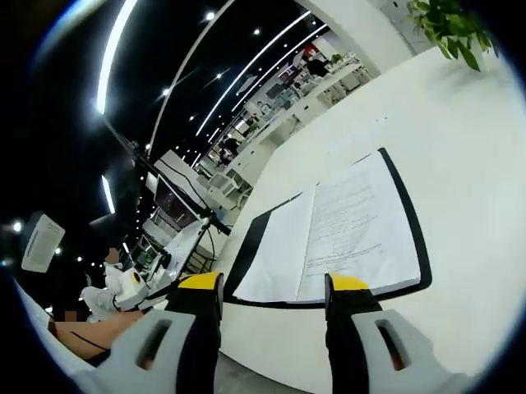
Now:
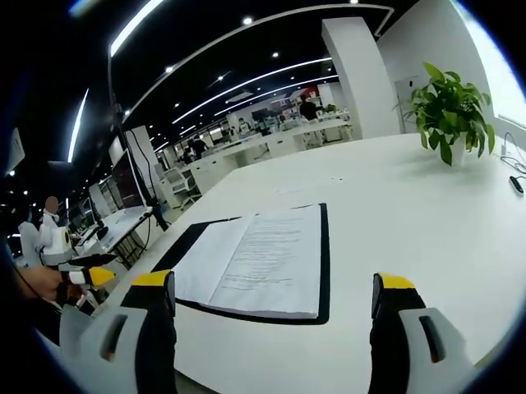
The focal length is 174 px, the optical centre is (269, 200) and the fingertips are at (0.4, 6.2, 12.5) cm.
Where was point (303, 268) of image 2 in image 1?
[389, 226]
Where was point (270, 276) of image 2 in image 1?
[357, 247]
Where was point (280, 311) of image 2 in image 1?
[381, 286]
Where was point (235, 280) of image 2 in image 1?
[320, 264]
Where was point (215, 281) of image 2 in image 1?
[298, 271]
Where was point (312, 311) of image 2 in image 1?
[415, 275]
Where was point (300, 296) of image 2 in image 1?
[398, 261]
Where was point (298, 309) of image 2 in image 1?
[401, 278]
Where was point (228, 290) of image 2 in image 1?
[316, 277]
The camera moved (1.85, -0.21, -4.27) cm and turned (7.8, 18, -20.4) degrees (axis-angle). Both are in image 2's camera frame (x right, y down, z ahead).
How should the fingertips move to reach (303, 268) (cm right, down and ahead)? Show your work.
Match in image 1: (389, 226)
Lens distortion: too large to triangulate
Depth ~ 27.3 cm
Right of the camera ~ 5.6 cm
Down from the camera ~ 11.3 cm
Offset = (right, down, depth) - fingertips = (5.6, 11.3, 27.3) - (0.4, 6.2, 12.5) = (5.2, 5.1, 14.8) cm
Would the fingertips close on that exact spot? no
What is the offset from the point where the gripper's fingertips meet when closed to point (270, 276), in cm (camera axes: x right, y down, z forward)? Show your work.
Match in image 1: (357, 247)
Lens distortion: too large to triangulate
Depth ~ 27.8 cm
Right of the camera ~ 0.1 cm
Down from the camera ~ 13.0 cm
Offset = (right, down, depth) - fingertips = (0.1, 13.0, 27.8) - (0.4, 6.2, 12.5) = (-0.3, 6.8, 15.3) cm
Would the fingertips close on that exact spot? no
